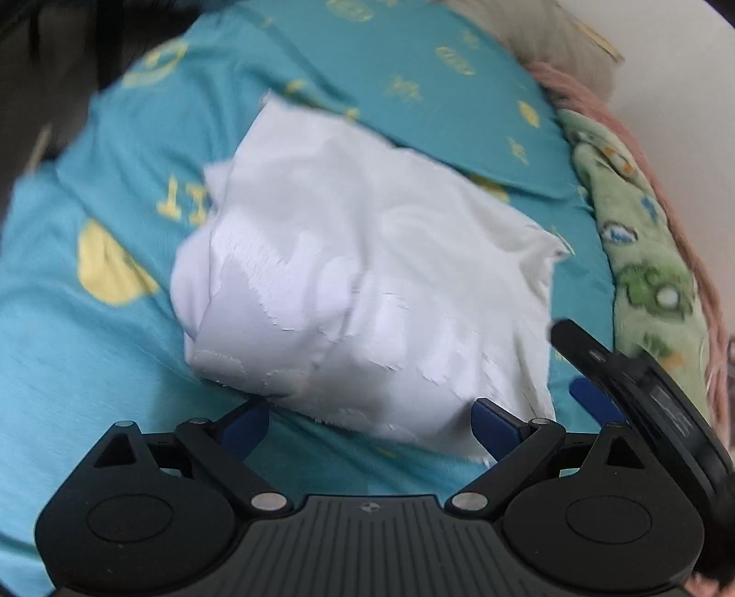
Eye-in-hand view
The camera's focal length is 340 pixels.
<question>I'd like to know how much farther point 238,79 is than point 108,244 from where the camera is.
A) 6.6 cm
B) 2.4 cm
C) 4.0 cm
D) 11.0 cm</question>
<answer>A</answer>
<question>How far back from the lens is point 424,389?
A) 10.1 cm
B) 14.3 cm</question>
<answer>B</answer>
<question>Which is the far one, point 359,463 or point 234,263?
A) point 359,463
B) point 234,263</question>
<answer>A</answer>
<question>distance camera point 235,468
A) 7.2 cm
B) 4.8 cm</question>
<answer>A</answer>
